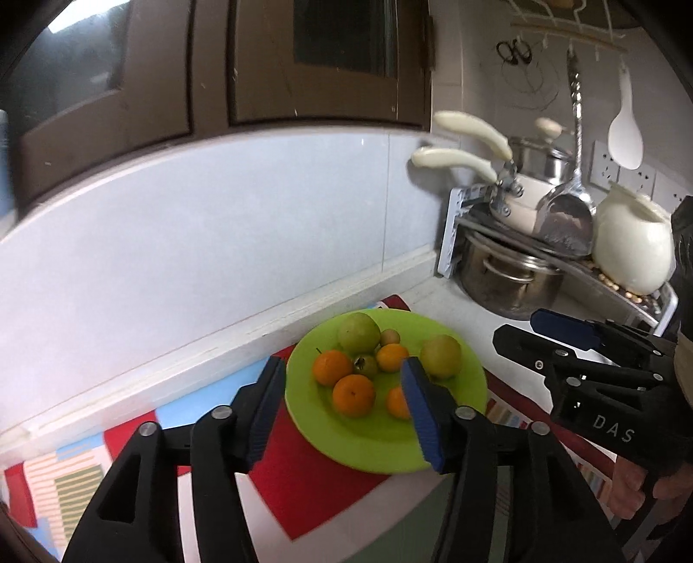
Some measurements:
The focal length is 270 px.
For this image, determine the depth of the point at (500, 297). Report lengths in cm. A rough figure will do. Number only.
36

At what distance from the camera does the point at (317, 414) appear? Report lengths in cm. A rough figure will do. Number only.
24

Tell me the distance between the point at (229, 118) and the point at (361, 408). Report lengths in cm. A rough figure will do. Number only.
33

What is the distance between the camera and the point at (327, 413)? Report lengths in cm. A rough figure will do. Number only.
24

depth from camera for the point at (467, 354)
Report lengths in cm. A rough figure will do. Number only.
29

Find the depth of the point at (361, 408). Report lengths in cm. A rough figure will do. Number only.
23

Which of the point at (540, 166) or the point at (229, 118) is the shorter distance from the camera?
point at (229, 118)

